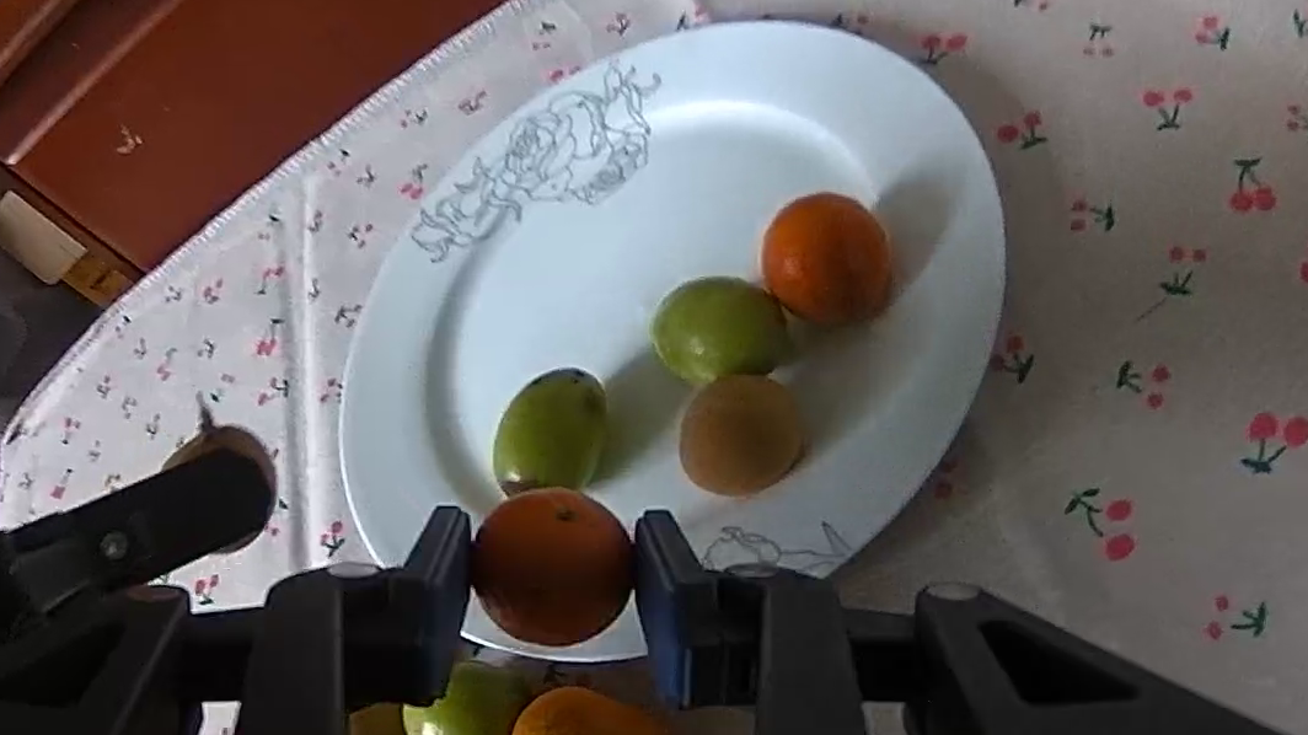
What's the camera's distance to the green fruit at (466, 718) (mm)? About 194 mm from the camera.
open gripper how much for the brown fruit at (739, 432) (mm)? Around 28 mm across.
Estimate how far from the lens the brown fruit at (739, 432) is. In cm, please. Estimated at 19 cm.
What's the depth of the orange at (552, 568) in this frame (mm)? Around 133 mm.
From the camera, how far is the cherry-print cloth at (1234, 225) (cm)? Around 17 cm.
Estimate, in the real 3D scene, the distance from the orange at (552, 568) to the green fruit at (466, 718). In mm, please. It's about 83 mm.
